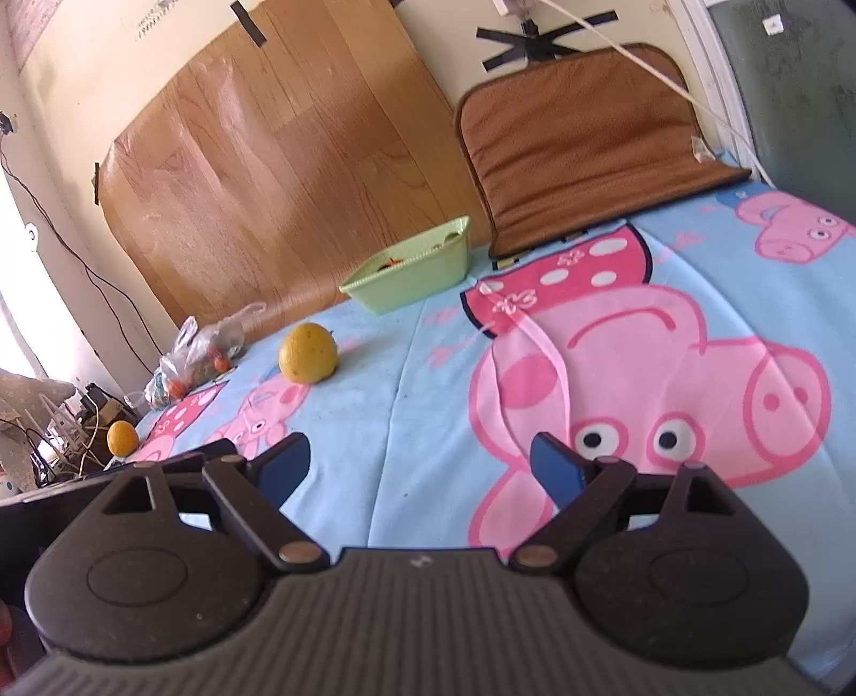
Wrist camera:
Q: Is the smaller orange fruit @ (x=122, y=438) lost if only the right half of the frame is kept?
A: yes
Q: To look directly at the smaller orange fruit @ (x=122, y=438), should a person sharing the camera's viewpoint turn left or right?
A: left
